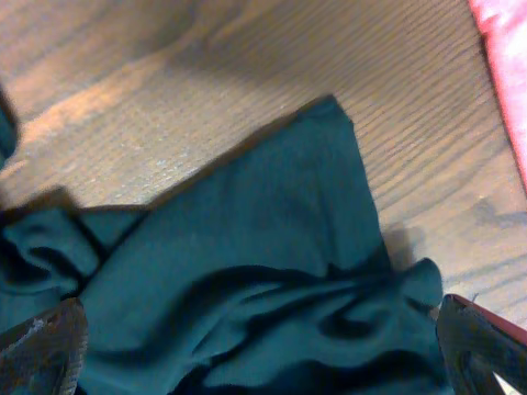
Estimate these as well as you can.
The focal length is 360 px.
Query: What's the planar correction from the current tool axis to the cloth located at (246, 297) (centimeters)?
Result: It's 0.9 centimetres left and 8.3 centimetres down.
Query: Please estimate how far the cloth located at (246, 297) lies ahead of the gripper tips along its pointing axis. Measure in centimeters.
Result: Roughly 10.8 centimetres.
